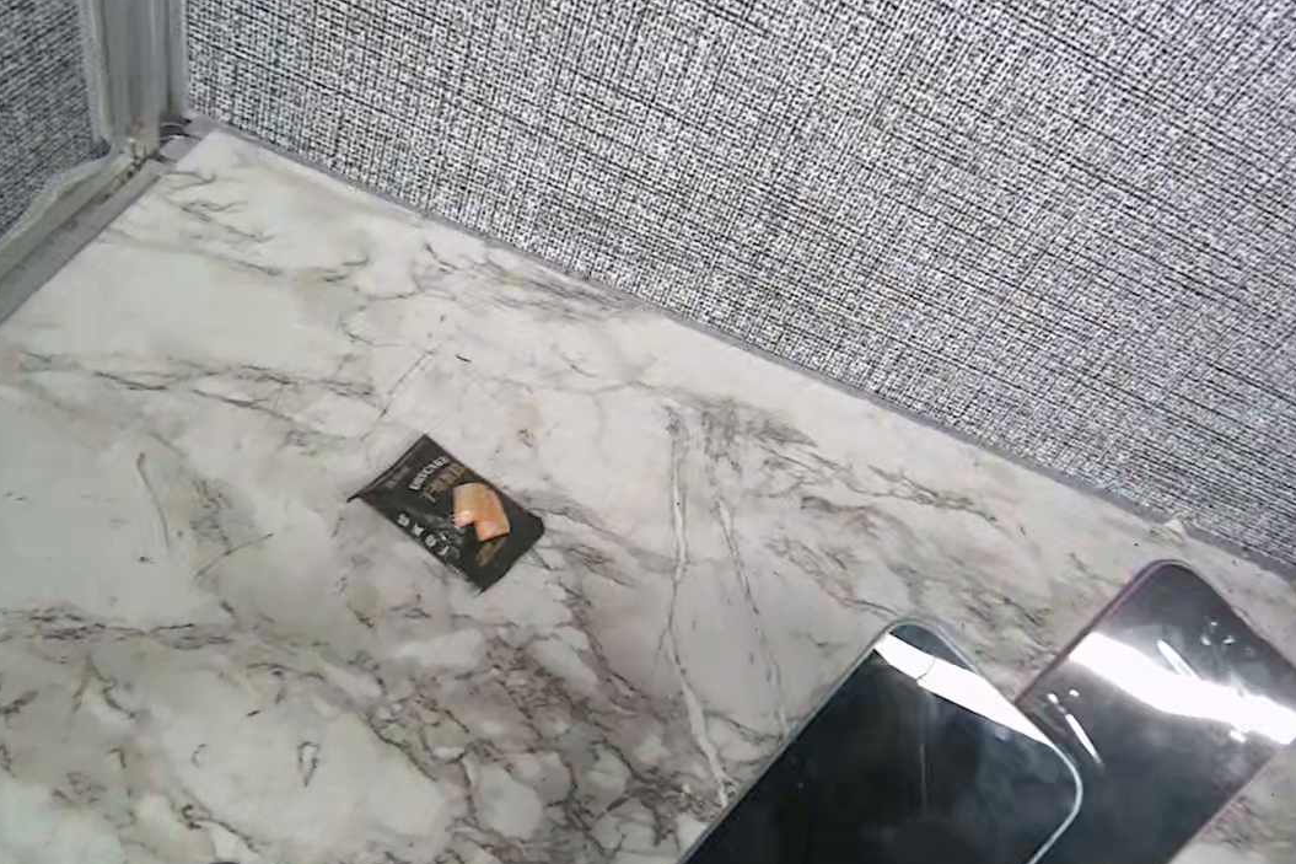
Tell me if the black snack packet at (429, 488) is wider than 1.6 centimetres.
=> Yes
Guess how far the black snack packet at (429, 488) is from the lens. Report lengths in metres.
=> Roughly 0.388 metres
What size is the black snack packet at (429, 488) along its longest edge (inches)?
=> Roughly 2.9 inches
